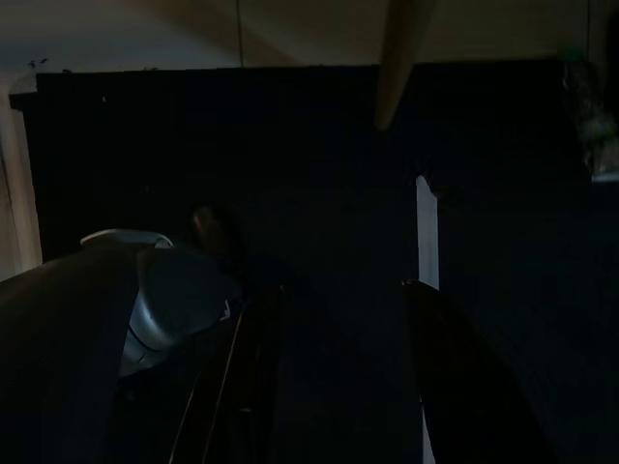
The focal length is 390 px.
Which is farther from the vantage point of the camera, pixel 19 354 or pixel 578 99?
pixel 578 99

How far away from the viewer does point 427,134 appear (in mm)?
590

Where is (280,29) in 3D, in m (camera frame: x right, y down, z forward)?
(-0.043, -0.304, 0.592)

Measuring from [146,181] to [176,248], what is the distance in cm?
35.7

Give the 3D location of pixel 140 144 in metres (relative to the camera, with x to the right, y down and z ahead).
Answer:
(-0.265, -0.131, 0.610)

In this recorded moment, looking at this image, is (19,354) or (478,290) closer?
(19,354)

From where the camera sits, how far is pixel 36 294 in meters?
0.160

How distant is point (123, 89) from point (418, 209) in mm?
495

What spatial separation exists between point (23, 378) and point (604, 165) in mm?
684

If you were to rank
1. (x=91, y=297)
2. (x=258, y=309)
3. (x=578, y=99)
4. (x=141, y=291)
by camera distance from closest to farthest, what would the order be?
(x=258, y=309)
(x=91, y=297)
(x=141, y=291)
(x=578, y=99)

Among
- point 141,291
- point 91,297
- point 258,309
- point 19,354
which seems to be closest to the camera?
point 258,309

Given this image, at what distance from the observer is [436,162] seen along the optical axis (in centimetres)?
59.5

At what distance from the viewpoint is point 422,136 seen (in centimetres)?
59.1

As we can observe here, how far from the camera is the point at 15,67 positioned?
1.957 feet

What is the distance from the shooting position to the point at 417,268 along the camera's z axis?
0.611 m

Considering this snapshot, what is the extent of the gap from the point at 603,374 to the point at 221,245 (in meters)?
0.639

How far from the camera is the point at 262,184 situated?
608mm

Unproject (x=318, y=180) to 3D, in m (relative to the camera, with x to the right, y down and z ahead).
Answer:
(0.015, -0.074, 0.604)

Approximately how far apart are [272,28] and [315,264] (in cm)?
37.0

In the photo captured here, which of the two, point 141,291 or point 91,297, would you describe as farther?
point 141,291

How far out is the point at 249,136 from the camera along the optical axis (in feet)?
1.983

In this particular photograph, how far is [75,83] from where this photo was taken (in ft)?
1.971

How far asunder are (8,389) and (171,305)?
16.5 cm
